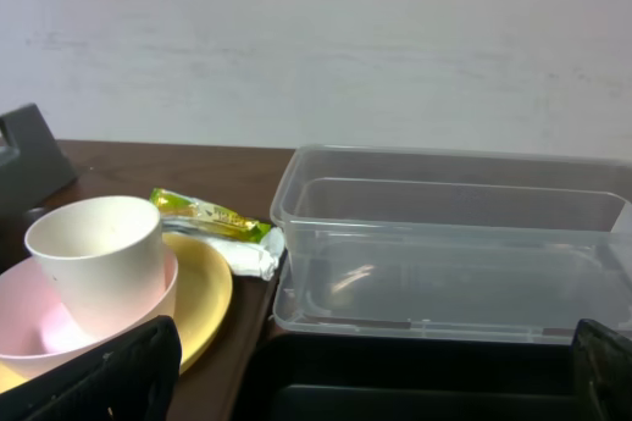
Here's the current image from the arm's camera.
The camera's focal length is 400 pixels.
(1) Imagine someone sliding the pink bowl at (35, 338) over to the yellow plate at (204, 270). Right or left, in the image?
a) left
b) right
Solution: b) right
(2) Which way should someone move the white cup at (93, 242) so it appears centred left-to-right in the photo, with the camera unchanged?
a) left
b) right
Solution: b) right
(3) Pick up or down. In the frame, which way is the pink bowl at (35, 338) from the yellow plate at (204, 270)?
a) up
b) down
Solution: b) down
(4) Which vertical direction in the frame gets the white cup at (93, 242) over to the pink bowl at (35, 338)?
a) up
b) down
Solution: b) down
